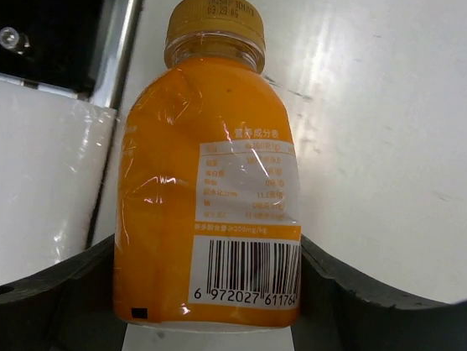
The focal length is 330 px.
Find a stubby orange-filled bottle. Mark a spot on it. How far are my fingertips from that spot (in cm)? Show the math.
Where the fingertips would meet: at (210, 232), depth: about 14.9 cm
Stubby orange-filled bottle: at (209, 259), depth: about 9.2 cm
Forward = object depth - fingertip depth = 9.2 - 14.9 = -5.7 cm
Right of the fingertips: about 0.2 cm
Down from the fingertips: about 0.0 cm
Straight-line distance = sqrt(forward^2 + right^2 + down^2) = sqrt((-5.7)^2 + 0.2^2 + 0.0^2) = 5.7 cm
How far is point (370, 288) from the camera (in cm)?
7.8
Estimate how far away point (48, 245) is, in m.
0.16
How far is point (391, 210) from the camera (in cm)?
15.6
